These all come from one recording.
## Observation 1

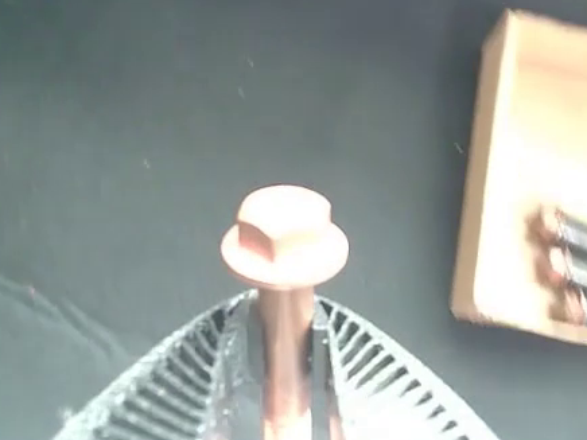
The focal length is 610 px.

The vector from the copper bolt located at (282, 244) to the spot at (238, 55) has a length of 0.24 m.
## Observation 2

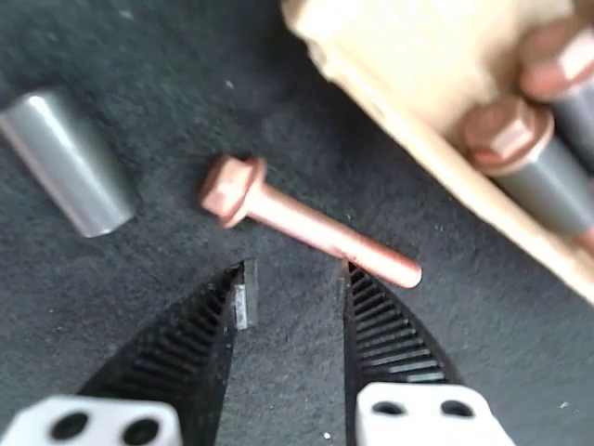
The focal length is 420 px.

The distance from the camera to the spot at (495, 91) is 0.12 m.
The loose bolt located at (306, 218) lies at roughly 0.12 m from the camera.
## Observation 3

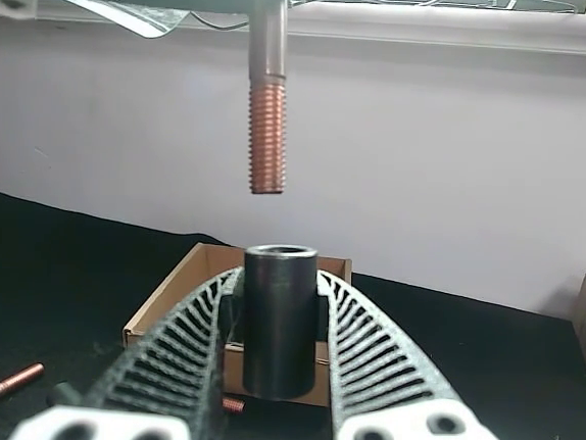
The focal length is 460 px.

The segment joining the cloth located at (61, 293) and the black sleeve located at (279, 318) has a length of 0.43 m.
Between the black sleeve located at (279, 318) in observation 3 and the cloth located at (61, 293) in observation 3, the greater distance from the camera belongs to the cloth.
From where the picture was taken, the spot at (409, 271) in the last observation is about 0.50 m away.
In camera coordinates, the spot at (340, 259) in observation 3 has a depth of 0.46 m.
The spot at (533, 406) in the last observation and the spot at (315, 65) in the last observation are 0.35 m apart.
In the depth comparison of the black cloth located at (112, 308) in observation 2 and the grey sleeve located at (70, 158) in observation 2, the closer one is the grey sleeve.
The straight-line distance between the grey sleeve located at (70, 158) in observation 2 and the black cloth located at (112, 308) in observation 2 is 0.06 m.
